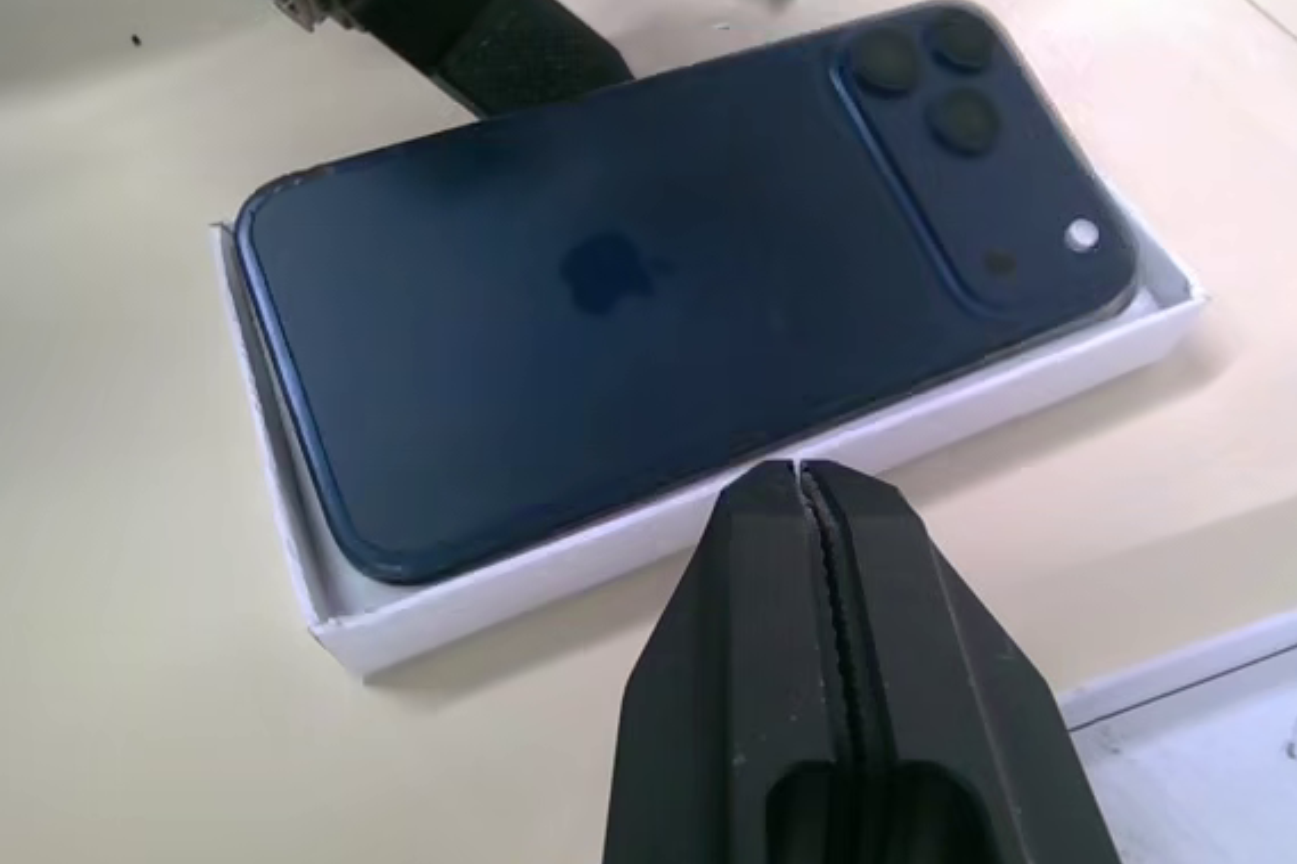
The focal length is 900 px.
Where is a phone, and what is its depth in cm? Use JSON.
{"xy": [616, 304], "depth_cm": 15.7}
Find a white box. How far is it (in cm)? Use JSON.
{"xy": [372, 623], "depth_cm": 13.8}
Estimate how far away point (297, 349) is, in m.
0.15
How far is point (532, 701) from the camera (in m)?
0.15
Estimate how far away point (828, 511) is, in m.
0.08
